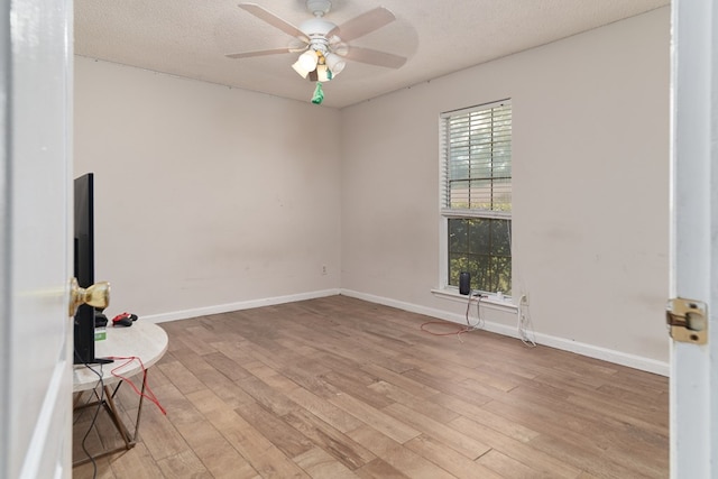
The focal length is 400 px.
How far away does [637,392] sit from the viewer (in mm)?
2596

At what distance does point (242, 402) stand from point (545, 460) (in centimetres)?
167

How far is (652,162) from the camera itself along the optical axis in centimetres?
290

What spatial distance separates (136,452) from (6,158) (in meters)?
2.10

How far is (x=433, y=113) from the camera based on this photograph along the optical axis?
4.38 m

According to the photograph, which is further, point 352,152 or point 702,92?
point 352,152

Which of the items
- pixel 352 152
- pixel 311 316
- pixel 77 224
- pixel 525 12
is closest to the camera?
pixel 77 224

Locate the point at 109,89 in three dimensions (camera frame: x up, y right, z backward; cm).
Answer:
(144, -239, -388)

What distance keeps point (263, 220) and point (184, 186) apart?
3.22 ft

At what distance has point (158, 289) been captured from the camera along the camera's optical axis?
4.21 meters

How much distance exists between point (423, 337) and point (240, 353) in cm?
162

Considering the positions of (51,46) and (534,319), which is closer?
(51,46)

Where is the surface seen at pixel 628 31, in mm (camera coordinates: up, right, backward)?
(1530, 1989, -2980)

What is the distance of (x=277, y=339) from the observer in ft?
12.1

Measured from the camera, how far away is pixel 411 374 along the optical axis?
286 centimetres

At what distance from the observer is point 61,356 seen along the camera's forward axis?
2.19 feet

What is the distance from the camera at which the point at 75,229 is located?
168 centimetres

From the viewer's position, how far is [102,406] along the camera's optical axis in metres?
2.37

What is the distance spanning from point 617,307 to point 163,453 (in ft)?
10.5

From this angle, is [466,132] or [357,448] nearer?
[357,448]

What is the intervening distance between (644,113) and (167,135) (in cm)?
428

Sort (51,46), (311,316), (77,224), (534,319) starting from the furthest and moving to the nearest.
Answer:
(311,316) → (534,319) → (77,224) → (51,46)

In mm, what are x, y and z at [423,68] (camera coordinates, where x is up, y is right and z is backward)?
(1710, 647, -4055)
